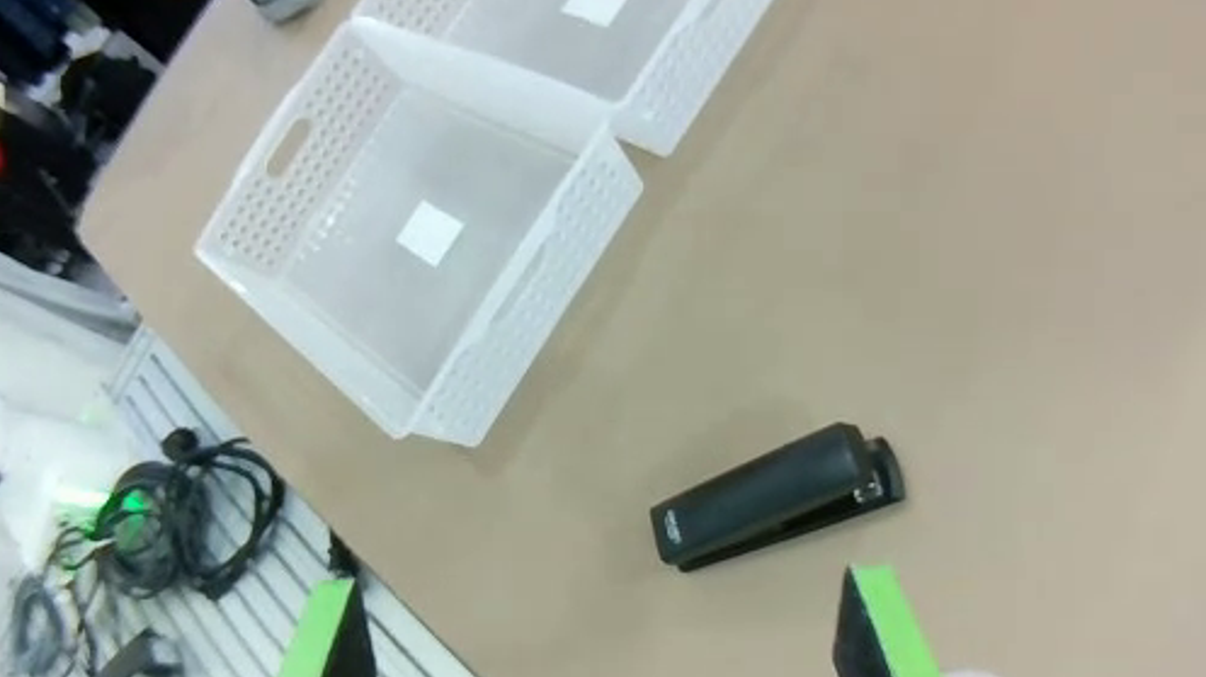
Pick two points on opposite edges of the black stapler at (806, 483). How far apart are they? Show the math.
True span: about 12.2 cm
Edge pixels: (654, 534), (894, 454)
Span in the image = sqrt((894 - 654)^2 + (534 - 454)^2) = 253 px
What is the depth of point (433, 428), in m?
0.482
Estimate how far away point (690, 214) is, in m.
0.513
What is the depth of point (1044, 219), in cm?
41.0
